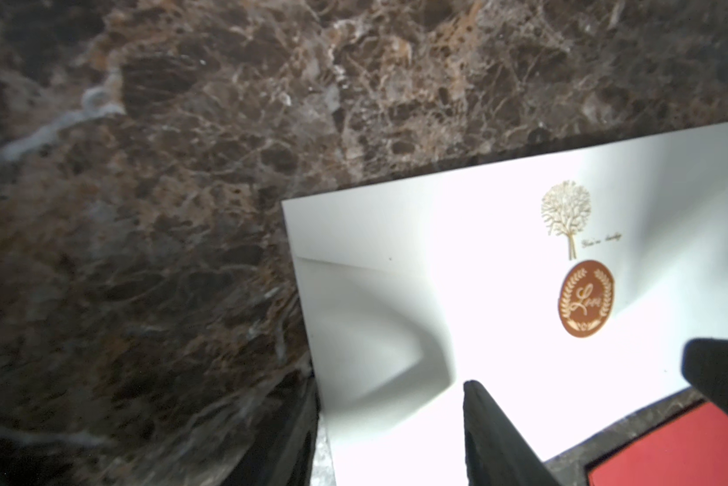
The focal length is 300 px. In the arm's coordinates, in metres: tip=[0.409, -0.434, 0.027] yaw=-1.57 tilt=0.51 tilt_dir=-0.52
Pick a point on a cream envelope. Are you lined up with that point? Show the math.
Cream envelope: pixel (436, 271)
Where the gripper would land: (380, 385)
Gap right in the image ≈ 0.019 m
Gap up in the image ≈ 0.036 m
Image right, in the arm's axes = (cos(yaw), sin(yaw)) = (cos(-1.57), sin(-1.57)) = (0.001, -1.000)
Image up, in the arm's axes = (-sin(yaw), cos(yaw)) = (1.000, 0.001)
Move = gap right × image right + gap up × image up = 0.019 × (0.001, -1.000) + 0.036 × (1.000, 0.001) = (0.036, -0.019) m
Goal = tip + move = (0.409, -0.434) + (0.036, -0.019) = (0.445, -0.453) m
Length of the move = √(0.036² + (-0.019)²) = 0.041 m
Lined up (within 0.02 m)? 0.041 ≥ 0.02, so no
